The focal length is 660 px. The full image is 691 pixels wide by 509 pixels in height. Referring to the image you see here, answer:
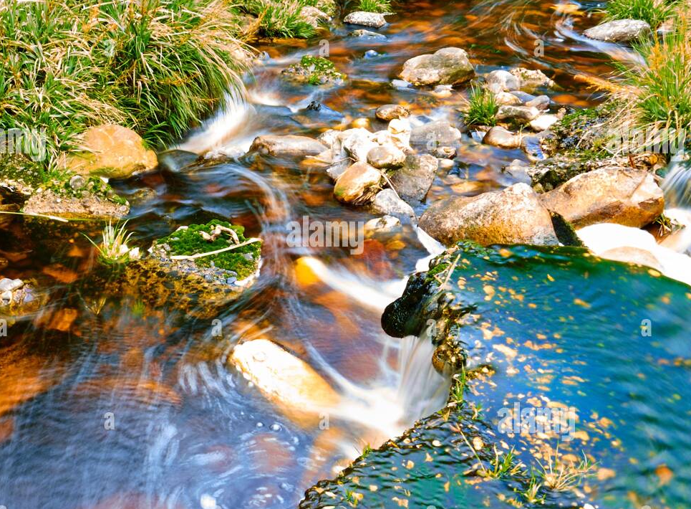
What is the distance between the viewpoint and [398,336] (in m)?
5.05

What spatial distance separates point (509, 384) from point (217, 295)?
8.44 feet

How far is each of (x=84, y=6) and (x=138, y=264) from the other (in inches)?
134

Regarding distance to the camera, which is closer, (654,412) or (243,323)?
(654,412)

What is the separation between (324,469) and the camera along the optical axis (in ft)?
13.2

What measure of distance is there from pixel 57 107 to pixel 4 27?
0.87 m

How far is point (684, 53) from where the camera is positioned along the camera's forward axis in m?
7.06

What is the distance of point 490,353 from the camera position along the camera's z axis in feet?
13.3

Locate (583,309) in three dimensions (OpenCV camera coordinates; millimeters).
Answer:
(1575, 365, 4435)

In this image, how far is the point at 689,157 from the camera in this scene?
660 cm

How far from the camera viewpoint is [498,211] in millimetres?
5753

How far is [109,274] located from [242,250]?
1.15m

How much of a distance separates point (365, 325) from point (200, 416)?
1.54 metres

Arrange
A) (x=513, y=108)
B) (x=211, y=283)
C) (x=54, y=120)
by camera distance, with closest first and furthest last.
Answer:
(x=211, y=283) < (x=54, y=120) < (x=513, y=108)

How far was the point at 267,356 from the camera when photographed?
467 cm

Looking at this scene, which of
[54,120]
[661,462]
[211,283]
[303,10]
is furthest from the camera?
[303,10]

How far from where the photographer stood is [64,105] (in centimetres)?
662

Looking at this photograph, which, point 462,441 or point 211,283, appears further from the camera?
point 211,283

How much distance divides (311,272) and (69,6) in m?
4.14

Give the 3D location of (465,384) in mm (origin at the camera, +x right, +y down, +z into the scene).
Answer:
(691, 754, 3841)

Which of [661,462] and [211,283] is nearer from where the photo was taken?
[661,462]

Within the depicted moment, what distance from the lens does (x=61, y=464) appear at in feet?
12.8

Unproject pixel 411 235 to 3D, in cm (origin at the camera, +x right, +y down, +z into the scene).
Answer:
(63, -18, 637)
